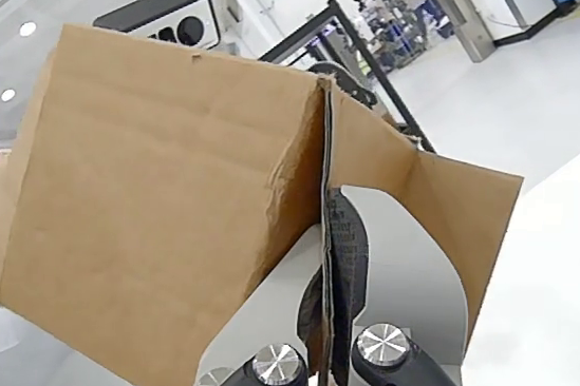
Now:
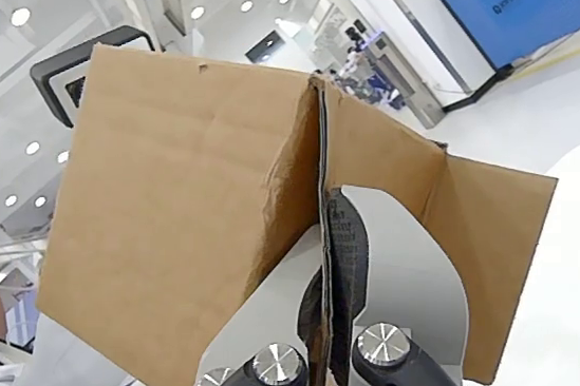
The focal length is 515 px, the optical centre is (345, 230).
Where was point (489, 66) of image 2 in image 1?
[550, 0]
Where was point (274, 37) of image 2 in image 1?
out of view
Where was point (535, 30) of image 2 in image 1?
out of view
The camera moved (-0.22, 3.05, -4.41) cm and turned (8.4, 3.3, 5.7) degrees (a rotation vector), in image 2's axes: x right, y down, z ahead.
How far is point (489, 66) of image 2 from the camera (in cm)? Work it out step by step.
Match in image 1: (550, 0)
Lens distortion: too large to triangulate
Depth ≈ 443.4 cm
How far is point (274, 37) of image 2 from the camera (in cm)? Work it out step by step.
Match in image 1: out of view, so can't triangulate
Depth ≈ 567.1 cm
